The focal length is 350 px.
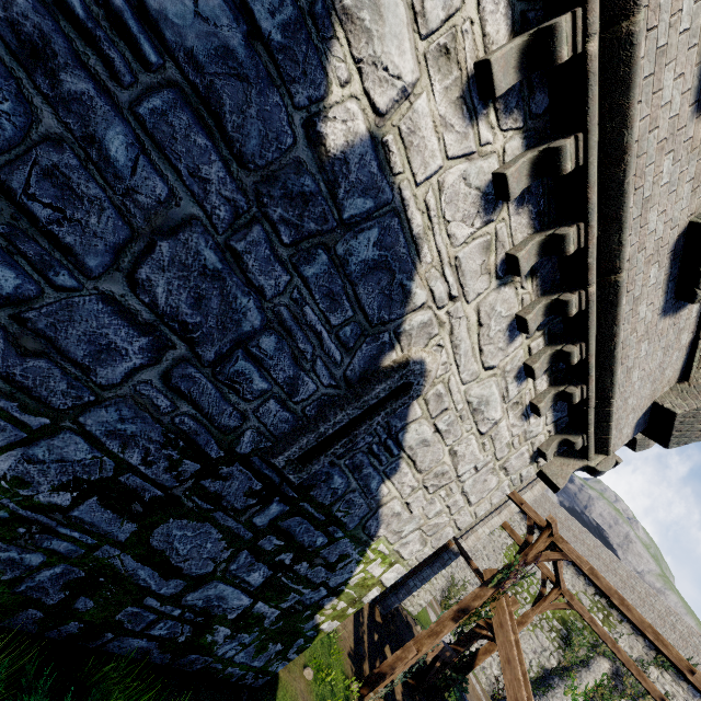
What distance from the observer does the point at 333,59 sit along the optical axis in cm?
276

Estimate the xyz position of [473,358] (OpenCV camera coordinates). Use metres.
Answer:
(1.77, 0.12, 5.04)

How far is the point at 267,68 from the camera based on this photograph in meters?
2.62

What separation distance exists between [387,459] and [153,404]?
3.28 meters

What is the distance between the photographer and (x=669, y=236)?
188 inches

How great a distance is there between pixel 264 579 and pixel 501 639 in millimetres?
10151

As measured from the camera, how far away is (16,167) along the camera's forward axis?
91.4 inches

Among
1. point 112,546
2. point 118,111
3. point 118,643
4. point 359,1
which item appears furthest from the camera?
point 118,643

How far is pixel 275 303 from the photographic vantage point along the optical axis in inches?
136

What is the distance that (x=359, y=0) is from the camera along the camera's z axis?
2.66m

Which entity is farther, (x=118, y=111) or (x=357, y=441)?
(x=357, y=441)

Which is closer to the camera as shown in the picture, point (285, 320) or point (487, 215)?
point (285, 320)

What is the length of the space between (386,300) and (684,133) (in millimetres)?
3893

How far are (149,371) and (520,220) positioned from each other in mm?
4430

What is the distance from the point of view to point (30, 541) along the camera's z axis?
11.6 feet

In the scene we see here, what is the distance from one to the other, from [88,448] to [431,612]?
103ft

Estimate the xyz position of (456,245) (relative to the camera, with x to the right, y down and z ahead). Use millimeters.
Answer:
(1216, -1203, 4031)

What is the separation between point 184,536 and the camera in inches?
171

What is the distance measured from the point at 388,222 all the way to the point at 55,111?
265 centimetres

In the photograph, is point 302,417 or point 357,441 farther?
point 357,441

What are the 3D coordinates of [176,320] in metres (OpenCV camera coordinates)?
(-1.57, -0.27, 3.16)

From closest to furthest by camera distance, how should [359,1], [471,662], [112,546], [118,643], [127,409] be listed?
1. [359,1]
2. [127,409]
3. [112,546]
4. [118,643]
5. [471,662]

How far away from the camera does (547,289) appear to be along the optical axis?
16.4 ft
